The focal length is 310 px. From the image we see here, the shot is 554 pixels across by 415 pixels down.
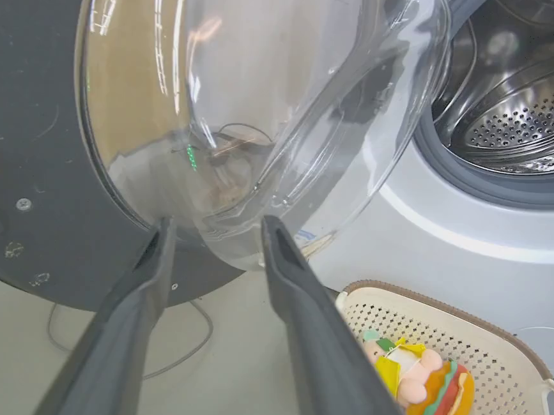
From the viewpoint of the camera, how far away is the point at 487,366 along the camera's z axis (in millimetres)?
541

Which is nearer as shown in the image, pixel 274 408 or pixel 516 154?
pixel 274 408

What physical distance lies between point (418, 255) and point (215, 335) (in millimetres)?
399

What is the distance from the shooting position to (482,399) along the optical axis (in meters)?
0.54

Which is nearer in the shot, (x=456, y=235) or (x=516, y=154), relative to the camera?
(x=456, y=235)

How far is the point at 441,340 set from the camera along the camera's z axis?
1.864ft

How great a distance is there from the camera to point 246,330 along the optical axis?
2.055 ft

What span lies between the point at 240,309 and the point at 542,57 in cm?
78.8

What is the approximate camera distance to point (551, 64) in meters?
0.66

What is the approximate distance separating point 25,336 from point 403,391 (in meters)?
0.67

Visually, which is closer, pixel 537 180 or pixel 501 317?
pixel 537 180

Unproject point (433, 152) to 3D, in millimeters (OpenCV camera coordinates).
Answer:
(228, -82, 500)

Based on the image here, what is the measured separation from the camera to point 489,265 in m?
0.54

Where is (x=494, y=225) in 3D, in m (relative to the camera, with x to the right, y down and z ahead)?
(0.329, 0.028, 0.525)

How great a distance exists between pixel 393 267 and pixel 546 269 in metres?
0.21

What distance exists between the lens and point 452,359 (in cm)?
57.0

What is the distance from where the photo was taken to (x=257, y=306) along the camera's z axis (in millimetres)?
677
